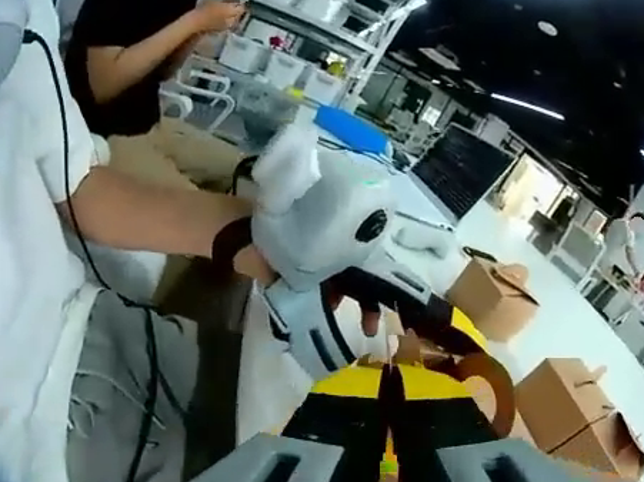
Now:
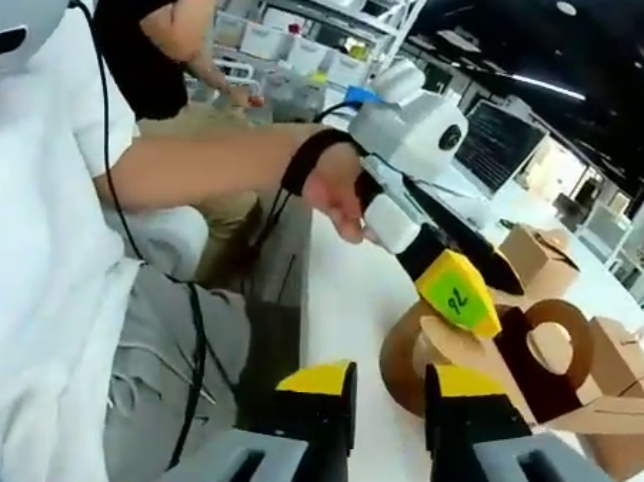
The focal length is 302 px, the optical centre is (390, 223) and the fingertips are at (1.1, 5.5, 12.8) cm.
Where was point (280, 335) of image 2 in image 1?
[227, 363]
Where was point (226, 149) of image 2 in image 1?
[172, 203]
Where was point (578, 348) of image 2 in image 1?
[504, 403]
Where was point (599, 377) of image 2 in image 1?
[536, 426]
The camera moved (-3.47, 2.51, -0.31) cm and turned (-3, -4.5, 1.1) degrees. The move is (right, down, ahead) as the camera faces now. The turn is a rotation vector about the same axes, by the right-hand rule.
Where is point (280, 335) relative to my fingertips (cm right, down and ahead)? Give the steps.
Match in image 1: (227, 363)
Lens distortion: too large to triangulate
Depth by eye ≈ 29.7 cm
Right of the camera ≈ -12.0 cm
Down from the camera ≈ 12.3 cm
Offset = (right, down, depth) - fingertips = (-12.0, 12.3, 29.7) - (1.1, 5.5, 12.8) = (-13.1, 6.8, 16.9) cm
Would the fingertips close on that exact spot? no
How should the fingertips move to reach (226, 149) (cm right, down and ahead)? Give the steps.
Match in image 1: (172, 203)
Lens distortion: too large to triangulate
Depth by eye ≈ 24.3 cm
Right of the camera ≈ -15.2 cm
Down from the camera ≈ -6.9 cm
Offset = (right, down, depth) - fingertips = (-15.2, -6.9, 24.3) - (1.1, 5.5, 12.8) = (-16.3, -12.4, 11.5) cm
Would the fingertips close on that exact spot? no
